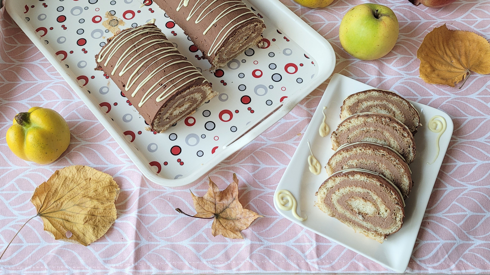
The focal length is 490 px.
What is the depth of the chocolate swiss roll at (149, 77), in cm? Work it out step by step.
Opposite edges: (114, 35), (189, 114)
Actual size ≈ 13.3 cm
Apparent size = √((189 - 114)² + (114 - 35)²) = 109 px
Depth = focal length × actual size / apparent size = 490 × 13.3 / 109 = 59.8 cm
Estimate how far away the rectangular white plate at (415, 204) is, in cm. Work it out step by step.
Opposite edges: (413, 100), (359, 253)
Actual size ≈ 18.7 cm
Apparent size = √((413 - 359)² + (253 - 100)²) = 162 px
Depth = focal length × actual size / apparent size = 490 × 18.7 / 162 = 56.6 cm
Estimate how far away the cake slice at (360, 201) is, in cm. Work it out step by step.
Opposite edges: (322, 183), (401, 225)
Actual size ≈ 9.8 cm
Apparent size = √((401 - 322)² + (225 - 183)²) = 89 px
Depth = focal length × actual size / apparent size = 490 × 9.8 / 89 = 54.0 cm
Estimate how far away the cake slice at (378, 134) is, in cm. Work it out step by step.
Opposite edges: (331, 133), (415, 148)
Actual size ≈ 9.6 cm
Apparent size = √((415 - 331)² + (148 - 133)²) = 85 px
Depth = focal length × actual size / apparent size = 490 × 9.6 / 85 = 55.3 cm
